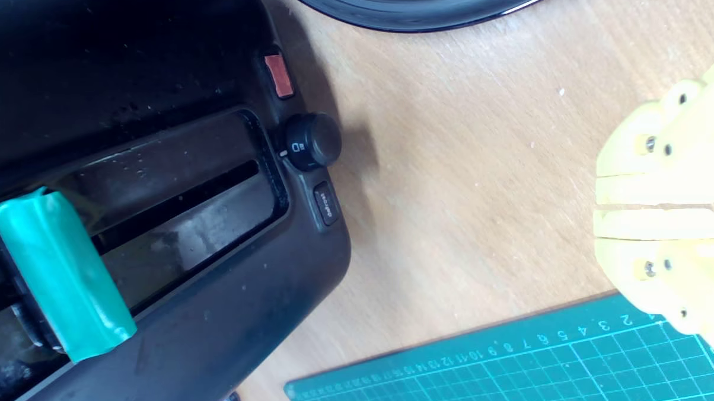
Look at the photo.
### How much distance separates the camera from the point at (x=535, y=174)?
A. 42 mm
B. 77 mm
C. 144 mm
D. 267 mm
D

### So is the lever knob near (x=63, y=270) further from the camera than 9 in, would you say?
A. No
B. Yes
A

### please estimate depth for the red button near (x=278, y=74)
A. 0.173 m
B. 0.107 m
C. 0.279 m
C

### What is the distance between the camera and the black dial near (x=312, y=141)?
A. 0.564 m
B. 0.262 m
B

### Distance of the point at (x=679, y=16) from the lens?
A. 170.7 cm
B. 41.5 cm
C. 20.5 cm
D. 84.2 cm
C

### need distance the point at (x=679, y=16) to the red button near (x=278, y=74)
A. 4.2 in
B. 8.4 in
B

